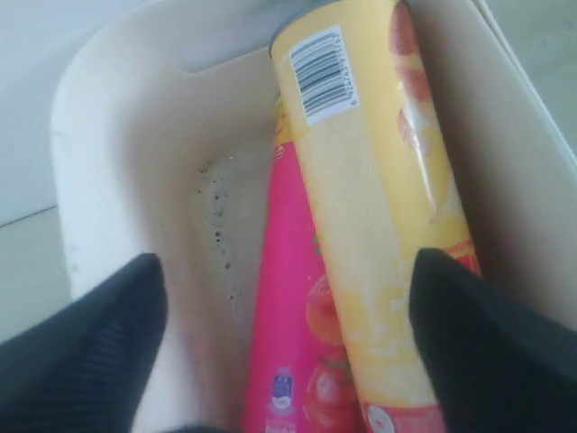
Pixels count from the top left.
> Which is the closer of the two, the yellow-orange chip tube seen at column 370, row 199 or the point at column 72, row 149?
The yellow-orange chip tube seen at column 370, row 199
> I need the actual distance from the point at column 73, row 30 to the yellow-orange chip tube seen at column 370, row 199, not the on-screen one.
Around 15.7 centimeters
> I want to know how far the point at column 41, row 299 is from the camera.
Around 35.3 centimeters
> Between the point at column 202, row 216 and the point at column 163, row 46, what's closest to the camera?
The point at column 163, row 46
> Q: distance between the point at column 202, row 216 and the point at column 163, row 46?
Around 12.9 centimeters
